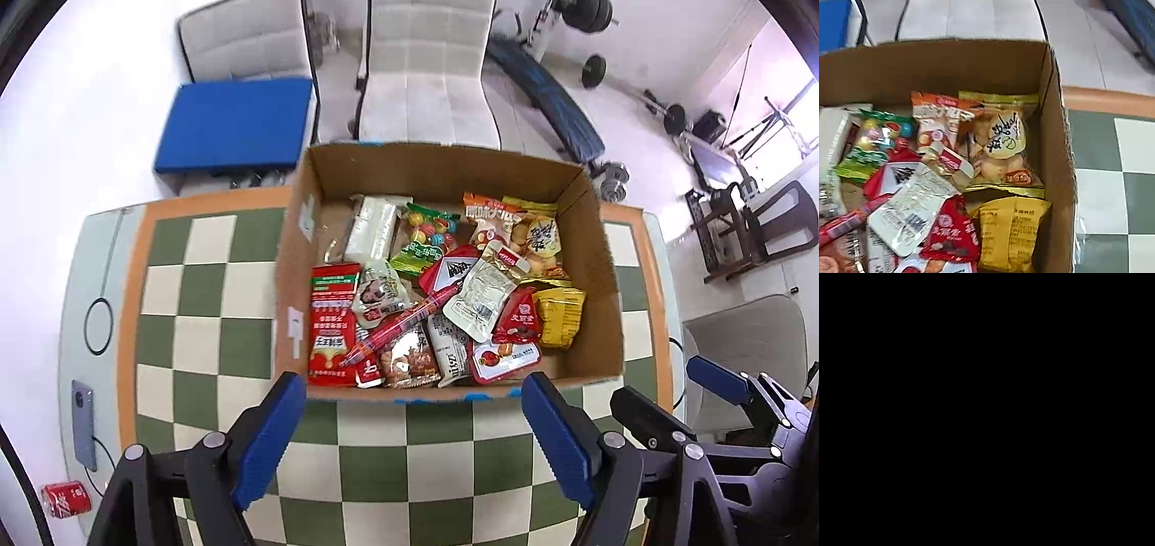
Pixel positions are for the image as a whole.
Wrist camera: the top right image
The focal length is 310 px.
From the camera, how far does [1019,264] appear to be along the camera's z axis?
264mm

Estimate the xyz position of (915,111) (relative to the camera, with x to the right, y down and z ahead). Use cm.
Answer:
(-7.7, -2.9, 34.1)

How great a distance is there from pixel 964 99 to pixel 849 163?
0.15 metres

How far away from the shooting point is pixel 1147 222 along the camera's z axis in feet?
1.08

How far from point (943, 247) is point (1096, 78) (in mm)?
1249

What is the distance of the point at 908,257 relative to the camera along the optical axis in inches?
10.80

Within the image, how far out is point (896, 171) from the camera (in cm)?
33.1

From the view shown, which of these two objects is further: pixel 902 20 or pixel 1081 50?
pixel 1081 50

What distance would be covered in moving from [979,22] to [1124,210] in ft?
2.38

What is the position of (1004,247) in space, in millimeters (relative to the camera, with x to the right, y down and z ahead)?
(17, 96, 264)

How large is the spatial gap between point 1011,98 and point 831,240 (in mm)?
248

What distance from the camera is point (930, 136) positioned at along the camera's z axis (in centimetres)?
32.6

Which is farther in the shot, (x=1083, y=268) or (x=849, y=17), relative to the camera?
(x=849, y=17)

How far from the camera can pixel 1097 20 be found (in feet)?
5.00

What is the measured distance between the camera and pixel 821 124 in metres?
0.35

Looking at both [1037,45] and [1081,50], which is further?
[1081,50]

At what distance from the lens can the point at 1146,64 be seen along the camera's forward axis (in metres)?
1.39
